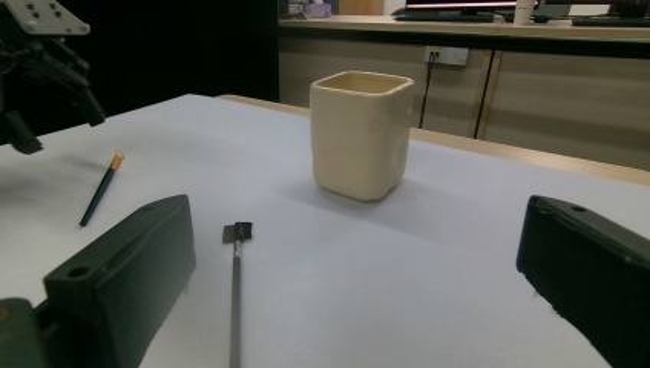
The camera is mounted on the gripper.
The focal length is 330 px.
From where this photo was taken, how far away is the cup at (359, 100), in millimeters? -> Estimated at 281 millimeters.
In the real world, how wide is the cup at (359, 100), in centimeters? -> Approximately 9.5 centimeters.
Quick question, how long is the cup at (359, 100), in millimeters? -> I'd guess 137 millimeters.
